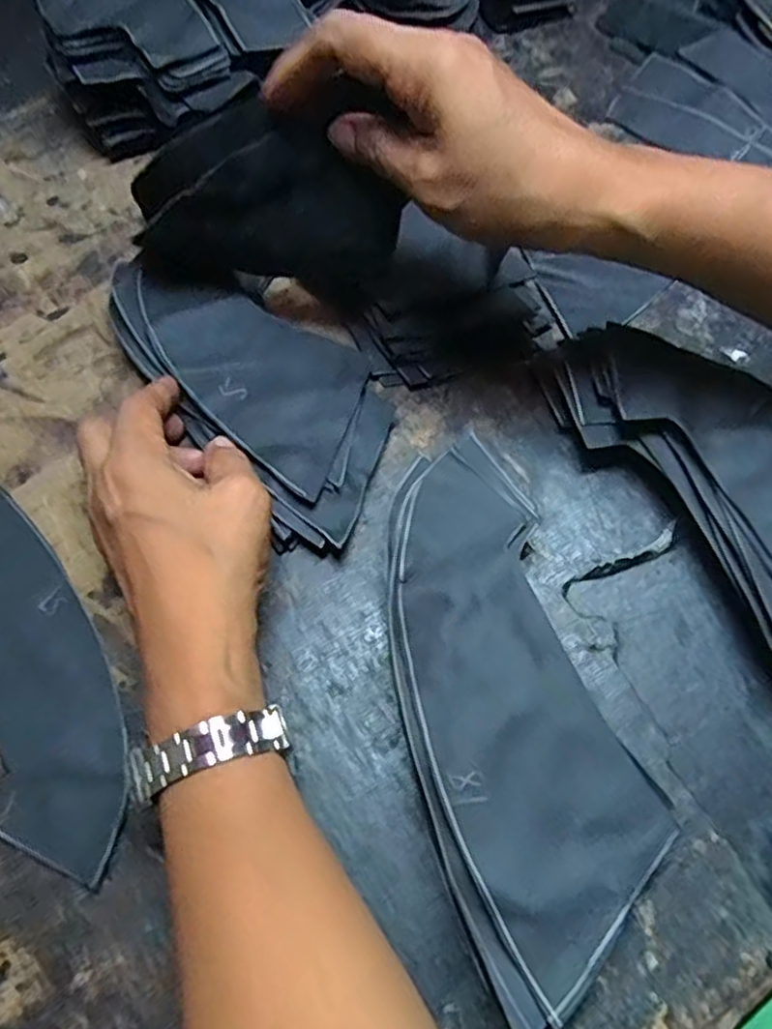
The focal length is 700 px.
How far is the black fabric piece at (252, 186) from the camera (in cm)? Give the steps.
Opposite edges: (132, 194), (403, 194)
Physical size ≈ 12.7 cm
Apparent size = 403 − 132 = 271 px
Distance = focal length × physical size / apparent size = 700 × 12.7 / 271 = 32.8 cm
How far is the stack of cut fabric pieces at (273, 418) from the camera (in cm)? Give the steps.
Opposite edges: (116, 268), (351, 535)
Physical size ≈ 17.8 cm
Apparent size = √((351 − 116)² + (535 − 268)²) = 356 px
Distance = focal length × physical size / apparent size = 700 × 17.8 / 356 = 35.0 cm
